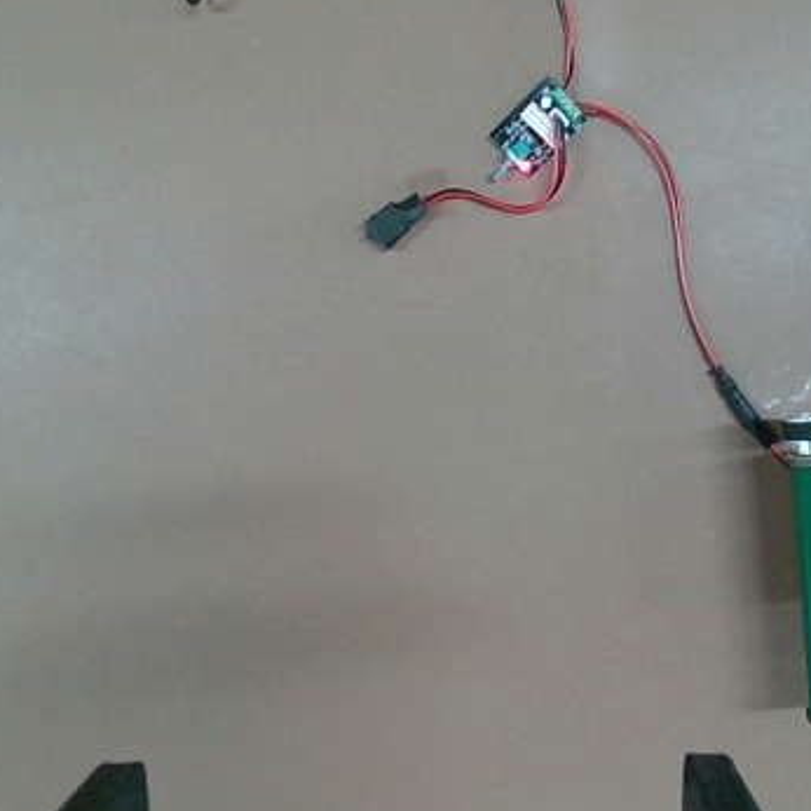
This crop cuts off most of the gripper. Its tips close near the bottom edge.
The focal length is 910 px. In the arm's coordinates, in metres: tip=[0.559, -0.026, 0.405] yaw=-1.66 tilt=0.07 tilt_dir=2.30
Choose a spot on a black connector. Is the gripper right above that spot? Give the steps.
Black connector: pixel (390, 221)
Where the gripper would land: (495, 442)
Gap right in the picture ≈ -0.061 m
Gap up in the picture ≈ 0.137 m
Picture right, in the arm's axes = (cos(yaw), sin(yaw)) = (cos(-1.66), sin(-1.66)) = (-0.089, -0.996)
Picture up, in the arm's axes = (-sin(yaw), cos(yaw)) = (0.996, -0.089)
Move = gap right × picture right + gap up × picture up = -0.061 × (-0.089, -0.996) + 0.137 × (0.996, -0.089) = (0.142, 0.049) m
New position = tip + move = (0.559, -0.026) + (0.142, 0.049) = (0.701, 0.023) m
Length of the move = √(0.142² + 0.049²) = 0.150 m
Lined up (within 0.02 m)? 0.150 ≥ 0.02, so no
